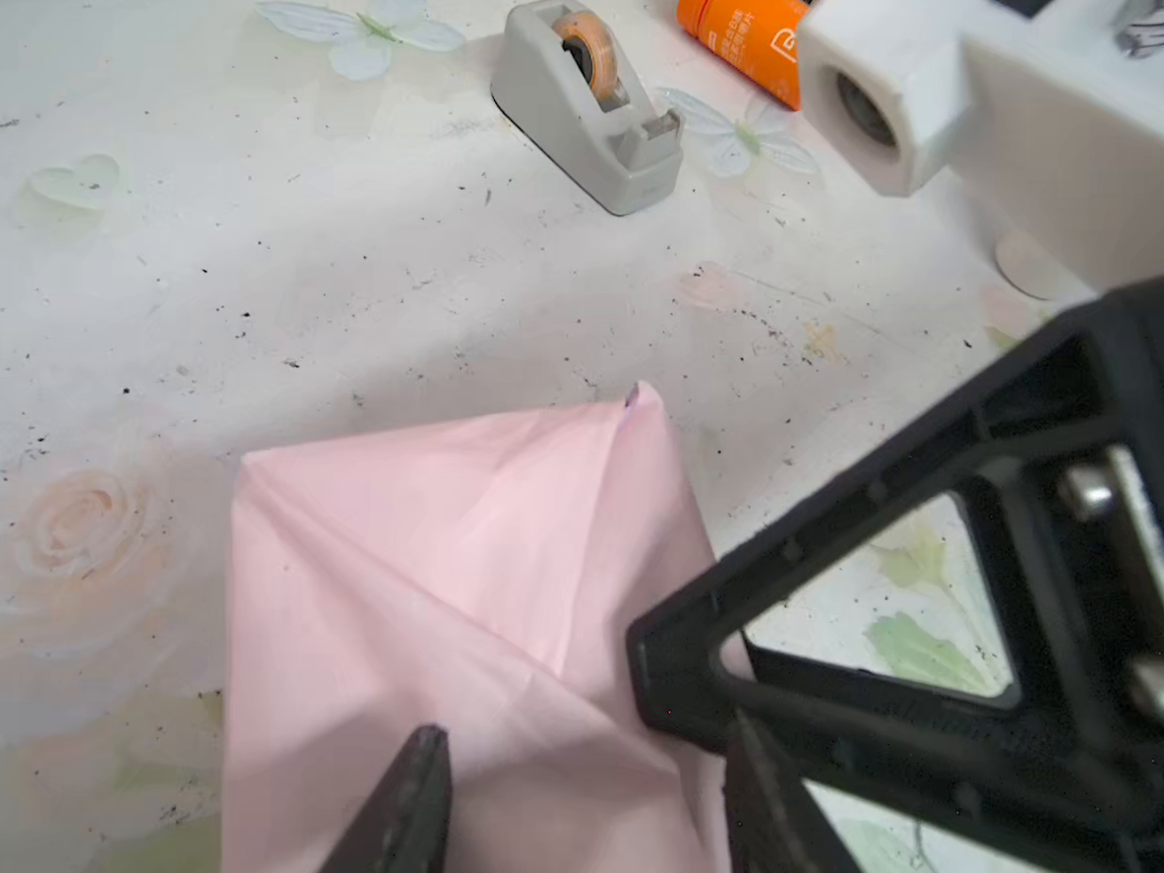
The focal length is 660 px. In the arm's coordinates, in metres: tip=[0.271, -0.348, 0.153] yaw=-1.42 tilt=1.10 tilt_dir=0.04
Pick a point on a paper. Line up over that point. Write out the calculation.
Paper: at (451, 576)
Spot straight below the gripper: (576, 780)
Offset right in the picture ≈ -0.022 m
Offset up in the picture ≈ 0.028 m
Picture right, in the arm's axes = (cos(yaw), sin(yaw)) = (cos(-1.42), sin(-1.42)) = (0.150, -0.989)
Picture up, in the arm's axes = (-sin(yaw), cos(yaw)) = (0.989, 0.150)
Move = offset right × picture right + offset up × picture up = -0.022 × (0.150, -0.989) + 0.028 × (0.989, 0.150) = (0.024, 0.026) m
Target = tip + move = (0.271, -0.348) + (0.024, 0.026) = (0.295, -0.322) m
Distance to move = √(0.024² + 0.026²) = 0.035 m
Lined up before the move (within 0.02 m)? 0.035 ≥ 0.02, so no
